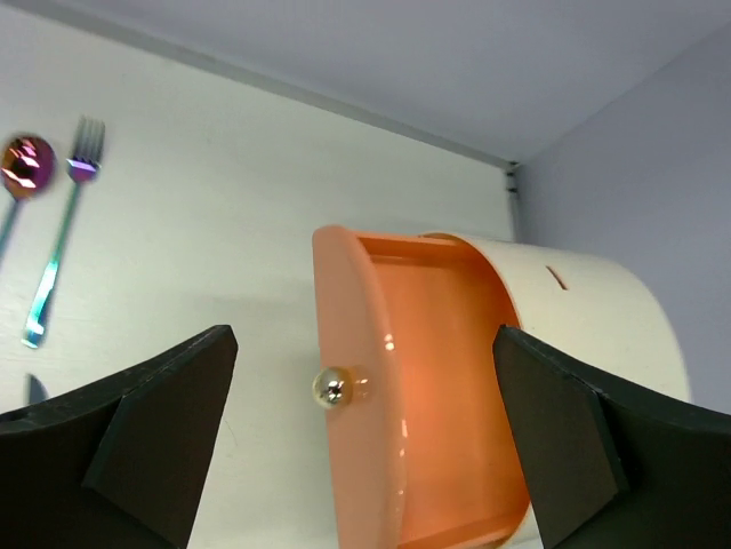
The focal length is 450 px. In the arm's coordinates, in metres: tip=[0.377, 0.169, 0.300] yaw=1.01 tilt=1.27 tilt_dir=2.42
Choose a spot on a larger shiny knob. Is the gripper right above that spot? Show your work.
Larger shiny knob: at (334, 383)
Spot straight below the gripper: (212, 407)
Gap right in the picture ≈ 0.027 m
Gap up in the picture ≈ -0.003 m
Picture right, in the arm's axes = (cos(yaw), sin(yaw)) = (cos(1.01), sin(1.01)) = (0.532, 0.847)
Picture up, in the arm's axes = (-sin(yaw), cos(yaw)) = (-0.847, 0.532)
Move = gap right × picture right + gap up × picture up = 0.027 × (0.532, 0.847) + (-0.003) × (-0.847, 0.532) = (0.017, 0.021) m
New position = tip + move = (0.377, 0.169) + (0.017, 0.021) = (0.394, 0.190) m
Distance to move = √(0.017² + 0.021²) = 0.027 m
Lined up (within 0.02 m)? 0.027 ≥ 0.02, so no
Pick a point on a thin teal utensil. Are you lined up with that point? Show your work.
Thin teal utensil: at (85, 159)
Spot straight below the gripper: (212, 407)
Gap right in the picture ≈ -0.141 m
Gap up in the picture ≈ 0.211 m
Picture right, in the arm's axes = (cos(yaw), sin(yaw)) = (cos(1.01), sin(1.01)) = (0.532, 0.847)
Picture up, in the arm's axes = (-sin(yaw), cos(yaw)) = (-0.847, 0.532)
Move = gap right × picture right + gap up × picture up = -0.141 × (0.532, 0.847) + 0.211 × (-0.847, 0.532) = (-0.254, -0.007) m
New position = tip + move = (0.377, 0.169) + (-0.254, -0.007) = (0.123, 0.162) m
Distance to move = √((-0.254)² + (-0.007)²) = 0.254 m
Lined up (within 0.02 m)? 0.254 ≥ 0.02, so no
